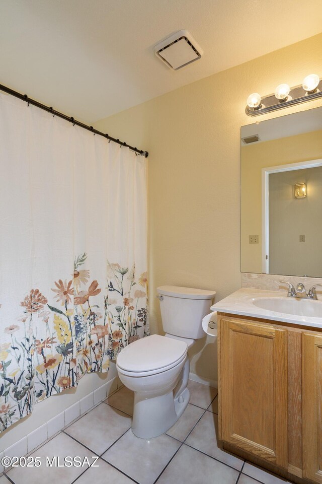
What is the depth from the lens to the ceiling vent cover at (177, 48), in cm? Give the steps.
Opposite edges: (158, 59), (192, 38)
True span across the view: about 25.4 cm
Span in pixels = sqrt((192 - 158)^2 + (59 - 38)^2) = 40 px
Focal length: about 240 px
Distance from the camera = focal length * true span / span in pixels = 240 * 25.4 / 40 = 152.4 cm
